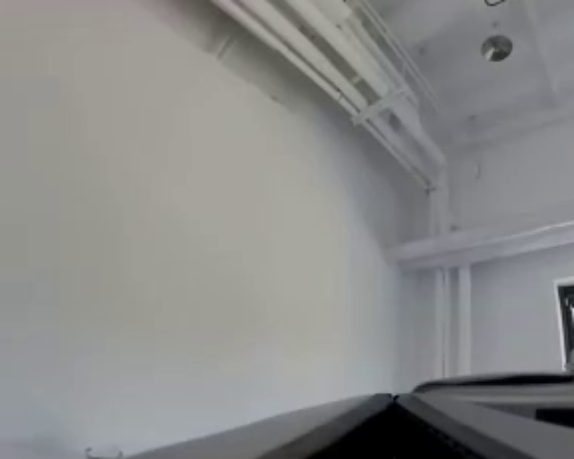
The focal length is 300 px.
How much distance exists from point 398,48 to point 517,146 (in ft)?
4.19

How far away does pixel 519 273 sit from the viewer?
5.704ft

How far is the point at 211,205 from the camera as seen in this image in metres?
1.53

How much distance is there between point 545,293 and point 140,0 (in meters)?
3.14

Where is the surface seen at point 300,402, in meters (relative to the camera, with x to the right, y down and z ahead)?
(0.037, 0.969, 1.567)

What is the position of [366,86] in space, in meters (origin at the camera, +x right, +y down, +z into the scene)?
(0.484, -0.959, 1.834)

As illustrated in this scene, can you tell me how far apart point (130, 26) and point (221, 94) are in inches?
23.84

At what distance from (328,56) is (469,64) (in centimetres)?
112.5

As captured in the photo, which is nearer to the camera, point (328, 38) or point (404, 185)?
point (328, 38)

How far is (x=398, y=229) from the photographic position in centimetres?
244.6

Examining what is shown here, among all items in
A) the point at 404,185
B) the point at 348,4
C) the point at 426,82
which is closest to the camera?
the point at 348,4

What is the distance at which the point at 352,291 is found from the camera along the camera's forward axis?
1973 millimetres

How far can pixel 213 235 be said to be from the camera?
1.51 metres

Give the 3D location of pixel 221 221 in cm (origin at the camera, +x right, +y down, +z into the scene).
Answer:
(-32.8, -4.0, 154.8)

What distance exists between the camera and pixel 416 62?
196.9cm

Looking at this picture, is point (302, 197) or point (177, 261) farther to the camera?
point (302, 197)

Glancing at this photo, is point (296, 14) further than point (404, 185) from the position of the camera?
No

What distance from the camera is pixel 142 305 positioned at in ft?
4.13

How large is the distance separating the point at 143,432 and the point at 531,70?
324.8 centimetres

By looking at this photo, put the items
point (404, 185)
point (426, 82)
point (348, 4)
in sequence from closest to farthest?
point (348, 4) → point (426, 82) → point (404, 185)

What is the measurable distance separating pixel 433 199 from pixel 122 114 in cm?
222.0

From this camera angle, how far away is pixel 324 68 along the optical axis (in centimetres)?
171.6

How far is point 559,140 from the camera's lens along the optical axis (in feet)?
5.52
